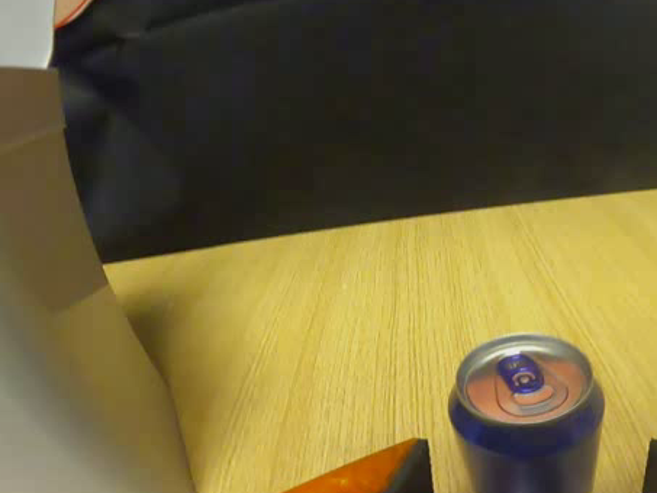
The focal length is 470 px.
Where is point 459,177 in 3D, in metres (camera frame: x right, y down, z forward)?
(0.160, -0.099, 0.557)

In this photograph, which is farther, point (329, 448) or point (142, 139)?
point (142, 139)

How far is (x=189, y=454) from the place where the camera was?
32.2 cm

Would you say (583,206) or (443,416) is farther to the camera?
(583,206)

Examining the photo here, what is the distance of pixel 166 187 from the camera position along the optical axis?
61.7 cm

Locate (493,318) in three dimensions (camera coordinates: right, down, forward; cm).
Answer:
(13.9, 7.1, 37.4)

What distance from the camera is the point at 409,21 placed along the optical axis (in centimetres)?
45.0

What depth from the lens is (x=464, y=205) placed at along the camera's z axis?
57.8cm

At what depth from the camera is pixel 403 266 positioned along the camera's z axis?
49.9cm

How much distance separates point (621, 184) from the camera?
0.52 metres

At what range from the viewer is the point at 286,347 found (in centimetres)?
42.1

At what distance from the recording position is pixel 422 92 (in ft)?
1.63

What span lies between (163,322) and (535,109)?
520 mm

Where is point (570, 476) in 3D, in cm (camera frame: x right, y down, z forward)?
(8.8, 10.9, 14.8)

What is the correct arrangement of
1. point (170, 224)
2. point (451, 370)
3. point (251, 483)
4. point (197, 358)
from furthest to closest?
point (170, 224)
point (197, 358)
point (451, 370)
point (251, 483)

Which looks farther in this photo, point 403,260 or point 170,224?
point 170,224

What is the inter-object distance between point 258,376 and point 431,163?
1.133ft

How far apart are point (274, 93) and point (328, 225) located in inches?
8.21

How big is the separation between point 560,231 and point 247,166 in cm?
39.7

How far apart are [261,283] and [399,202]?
0.21 meters

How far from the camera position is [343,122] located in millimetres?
535

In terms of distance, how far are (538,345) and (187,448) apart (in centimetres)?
29.3

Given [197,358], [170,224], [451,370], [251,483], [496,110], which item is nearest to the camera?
[251,483]
